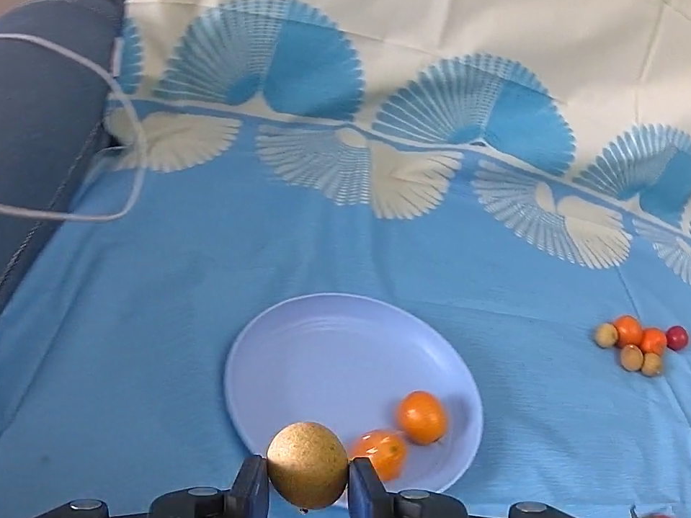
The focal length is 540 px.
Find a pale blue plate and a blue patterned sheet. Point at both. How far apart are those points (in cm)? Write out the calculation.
Pale blue plate: pixel (326, 354), depth: about 42.4 cm
Blue patterned sheet: pixel (577, 434), depth: about 42.3 cm
Gap across the image: about 23.2 cm
Depth gap = 42.4 - 42.3 = 0.1 cm
Straight-line distance = sqrt(gap across the image^2 + depth gap^2) = sqrt(23.2^2 + 0.1^2) = 23.2 cm
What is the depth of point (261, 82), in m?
0.609
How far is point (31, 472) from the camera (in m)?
0.312
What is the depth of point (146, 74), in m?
0.561
